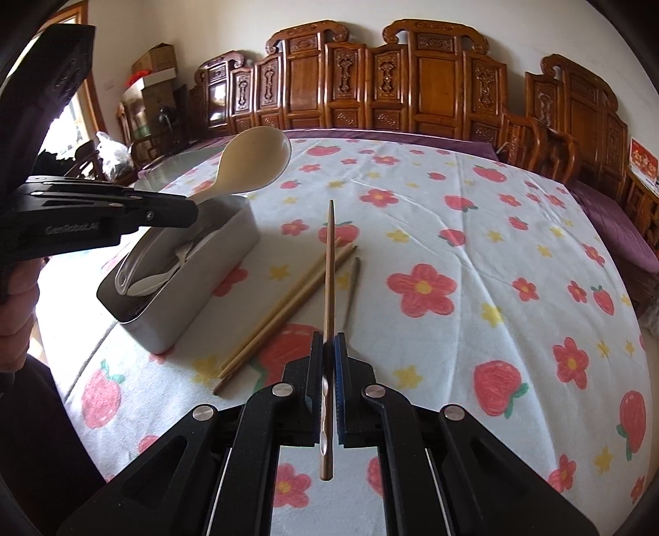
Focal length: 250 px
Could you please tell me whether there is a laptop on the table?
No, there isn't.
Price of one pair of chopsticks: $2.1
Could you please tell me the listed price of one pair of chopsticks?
$2.1
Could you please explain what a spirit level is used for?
A spirit level is used to check whether a surface is perfectly horizontal or vertical.
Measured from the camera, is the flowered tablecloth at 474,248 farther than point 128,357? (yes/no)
Yes
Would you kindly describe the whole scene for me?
A table covered with a white cloth printed with strawberries, flowers and stars stands in front of carved wooden seating with purple cushions. A gray container holding utensils sits on the left side of the table, with some chopsticks nearby. Black gripper jaws reach in from the bottom and hold one more stick, while another black device and part of a hand appear at the left edge.
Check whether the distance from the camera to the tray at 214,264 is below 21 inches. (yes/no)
Yes
